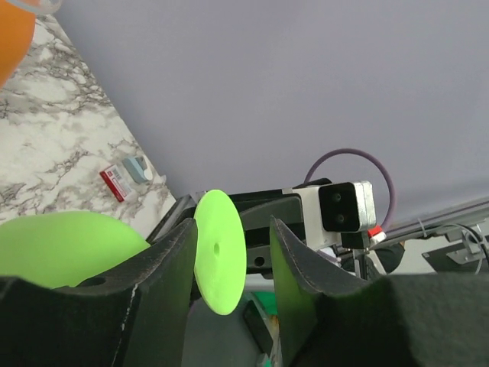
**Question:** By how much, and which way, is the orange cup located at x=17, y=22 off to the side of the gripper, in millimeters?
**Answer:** left: 164

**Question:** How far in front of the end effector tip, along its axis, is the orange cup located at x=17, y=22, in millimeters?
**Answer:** 155

